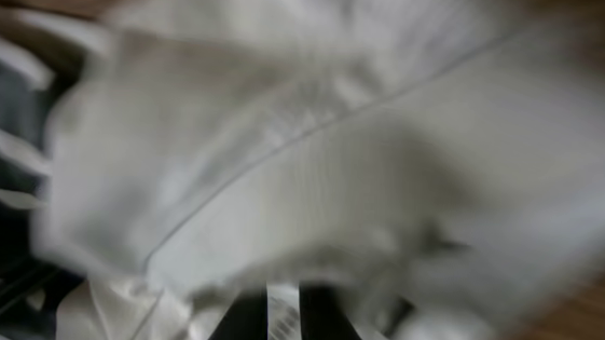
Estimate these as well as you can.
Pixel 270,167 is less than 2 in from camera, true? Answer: no
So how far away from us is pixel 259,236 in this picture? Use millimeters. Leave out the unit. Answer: 107
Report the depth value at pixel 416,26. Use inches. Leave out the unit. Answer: 2.5
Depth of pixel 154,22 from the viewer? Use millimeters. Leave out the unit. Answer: 95
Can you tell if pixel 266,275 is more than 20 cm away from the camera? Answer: no
